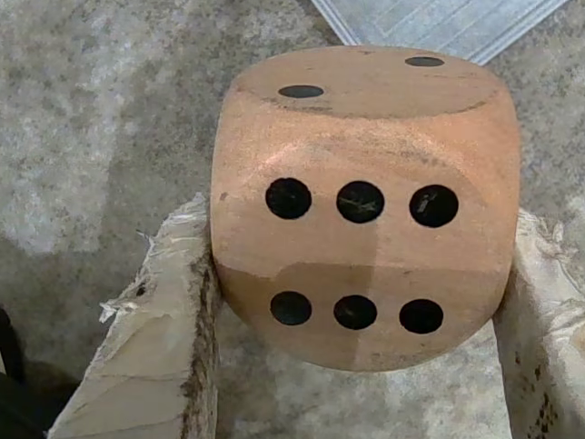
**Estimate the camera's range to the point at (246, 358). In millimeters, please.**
~500 mm

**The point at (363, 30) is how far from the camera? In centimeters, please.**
~43.9 cm

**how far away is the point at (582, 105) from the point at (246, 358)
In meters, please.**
~0.336 m

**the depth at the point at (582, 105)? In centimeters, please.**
~43.5 cm

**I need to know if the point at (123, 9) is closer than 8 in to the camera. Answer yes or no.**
no

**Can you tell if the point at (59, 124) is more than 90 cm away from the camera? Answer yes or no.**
no

